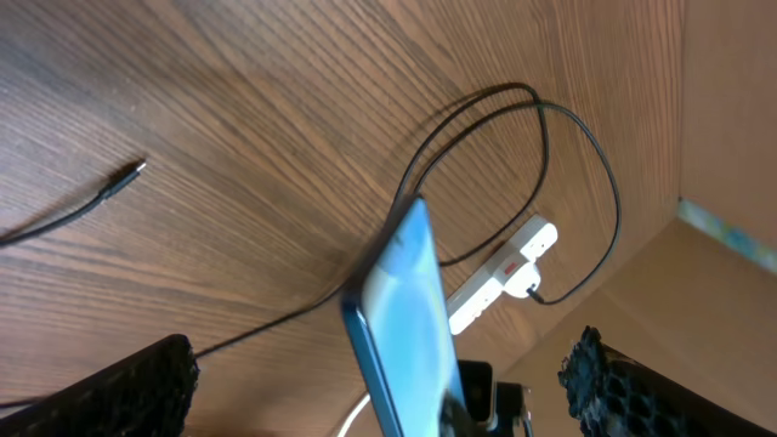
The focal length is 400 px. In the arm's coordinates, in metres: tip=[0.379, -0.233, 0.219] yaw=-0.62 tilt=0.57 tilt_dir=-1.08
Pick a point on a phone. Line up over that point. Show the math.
Phone: pixel (395, 313)
Going straight down, the gripper lands at: (350, 299)
Offset right in the picture ≈ 0.017 m
Offset up in the picture ≈ -0.022 m
Picture right, in the arm's axes = (cos(yaw), sin(yaw)) = (cos(-0.62), sin(-0.62)) = (0.814, -0.581)
Picture up, in the arm's axes = (-sin(yaw), cos(yaw)) = (0.581, 0.814)
Move = offset right * picture right + offset up * picture up = 0.017 * (0.814, -0.581) + (-0.022) * (0.581, 0.814) = (0.001, -0.028) m
New position = tip + move = (0.379, -0.233) + (0.001, -0.028) = (0.380, -0.261) m
Length of the move = sqrt(0.001^2 + (-0.028)^2) = 0.028 m
Already lined up (within 0.02 m)? 0.028 >= 0.02, so no
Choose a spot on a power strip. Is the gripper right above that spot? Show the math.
Power strip: pixel (508, 273)
Going straight down, the gripper lands at: (350, 299)
Offset right in the picture ≈ 0.277 m
Offset up in the picture ≈ -0.289 m, after correcting for the viewing angle (in raw pixels, the point is above the landing spot)
Picture right, in the arm's axes = (cos(yaw), sin(yaw)) = (cos(-0.62), sin(-0.62)) = (0.814, -0.581)
Picture up, in the arm's axes = (-sin(yaw), cos(yaw)) = (0.581, 0.814)
Move = offset right * picture right + offset up * picture up = 0.277 * (0.814, -0.581) + (-0.289) * (0.581, 0.814) = (0.058, -0.396) m
New position = tip + move = (0.379, -0.233) + (0.058, -0.396) = (0.437, -0.629) m
Length of the move = sqrt(0.058^2 + (-0.396)^2) = 0.400 m
Lined up (within 0.02 m)? 0.400 >= 0.02, so no
